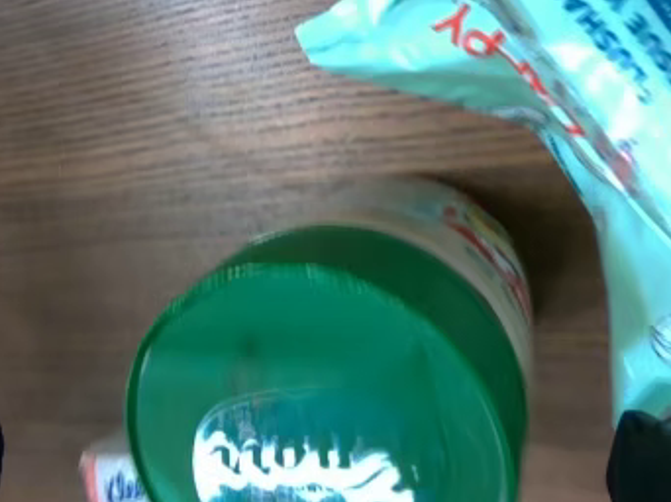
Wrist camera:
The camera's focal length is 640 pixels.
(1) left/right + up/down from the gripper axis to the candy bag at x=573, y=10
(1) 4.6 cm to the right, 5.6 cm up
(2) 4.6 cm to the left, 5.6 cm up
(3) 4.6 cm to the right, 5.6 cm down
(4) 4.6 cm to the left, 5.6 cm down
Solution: 1
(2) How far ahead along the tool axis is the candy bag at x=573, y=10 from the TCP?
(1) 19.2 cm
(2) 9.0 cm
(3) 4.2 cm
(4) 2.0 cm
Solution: 3
